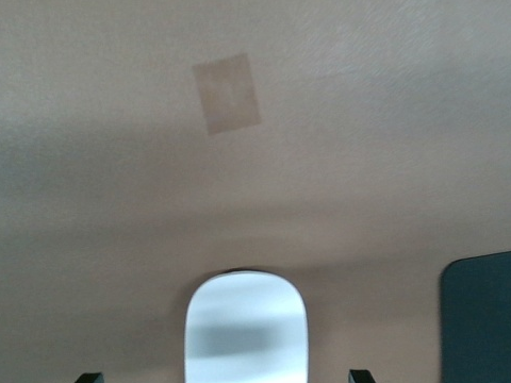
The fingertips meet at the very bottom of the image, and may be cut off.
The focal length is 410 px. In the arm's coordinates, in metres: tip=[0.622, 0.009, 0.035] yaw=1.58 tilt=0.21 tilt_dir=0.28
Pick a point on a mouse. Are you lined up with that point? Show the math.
Mouse: pixel (247, 320)
Spot straight below the gripper: (228, 333)
Gap right in the image ≈ 0.009 m
Gap up in the image ≈ 0.005 m
Image right, in the arm's axes = (cos(yaw), sin(yaw)) = (cos(1.58), sin(1.58)) = (-0.009, 1.000)
Image up, in the arm's axes = (-sin(yaw), cos(yaw)) = (-1.000, -0.009)
Move = gap right × image right + gap up × image up = 0.009 × (-0.009, 1.000) + 0.005 × (-1.000, -0.009) = (-0.005, 0.009) m
Goal = tip + move = (0.622, 0.009) + (-0.005, 0.009) = (0.617, 0.018) m
Length of the move = √((-0.005)² + 0.009²) = 0.010 m
Lined up (within 0.02 m)? 0.010 < 0.02, so yes
